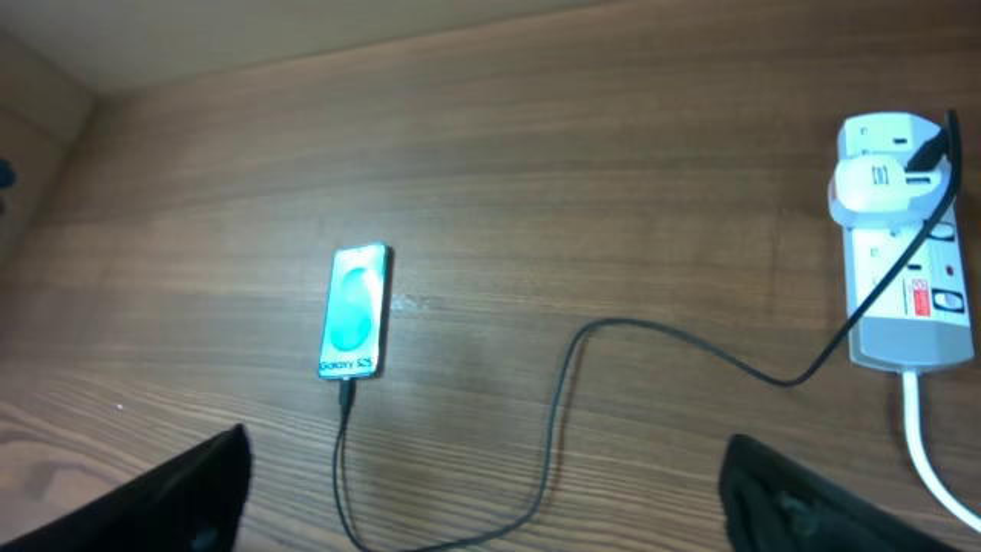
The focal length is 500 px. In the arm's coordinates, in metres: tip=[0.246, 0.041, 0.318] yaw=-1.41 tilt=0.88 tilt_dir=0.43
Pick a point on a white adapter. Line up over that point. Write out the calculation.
White adapter: at (911, 335)
Going straight down, the gripper lands at: (617, 484)
Error right in the picture ≈ 0.207 m
Error up in the picture ≈ 0.093 m
Picture right, in the arm's axes = (cos(yaw), sin(yaw)) = (cos(-1.41), sin(-1.41)) = (0.160, -0.987)
Picture up, in the arm's axes = (-sin(yaw), cos(yaw)) = (0.987, 0.160)
Move = error right * picture right + error up * picture up = 0.207 * (0.160, -0.987) + 0.093 * (0.987, 0.160) = (0.125, -0.189) m
Target = tip + move = (0.246, 0.041) + (0.125, -0.189) = (0.371, -0.148) m
Distance to move = sqrt(0.125^2 + (-0.189)^2) = 0.227 m
Already lined up (within 0.02 m)? 0.227 >= 0.02, so no
